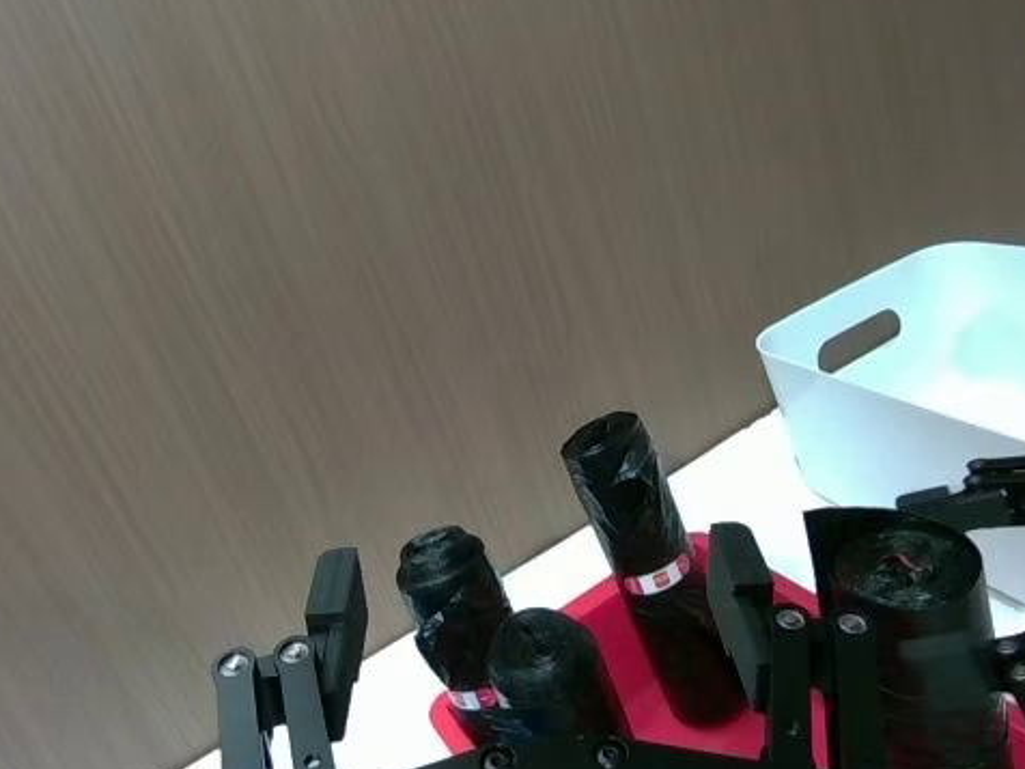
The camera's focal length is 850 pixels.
[request] Determine the physical width of the black roll at 610,453.
[reply] 3.8 centimeters
[request] Camera distance of the black roll at 610,453?
[reply] 39.8 centimeters
[request] Can you estimate how long the black roll at 610,453 is?
[reply] 16.2 centimeters
